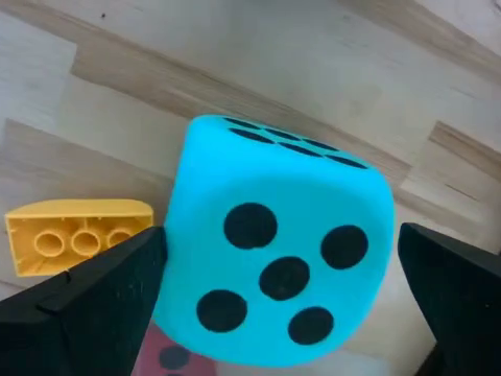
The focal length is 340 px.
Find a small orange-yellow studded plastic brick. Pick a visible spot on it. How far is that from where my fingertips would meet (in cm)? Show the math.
Where the fingertips would meet: at (291, 244), depth: about 10.9 cm
Small orange-yellow studded plastic brick: at (62, 230), depth: about 15.5 cm
Ahead = object depth - fingertip depth = 15.5 - 10.9 = 4.6 cm
Right of the fingertips: about -10.1 cm
Down from the fingertips: about 0.2 cm
Distance = sqrt(ahead^2 + right^2 + down^2) = sqrt(4.6^2 + (-10.1)^2 + 0.2^2) = 11.1 cm
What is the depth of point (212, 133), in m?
0.11
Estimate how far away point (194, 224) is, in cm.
10.3
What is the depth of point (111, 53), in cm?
15.2
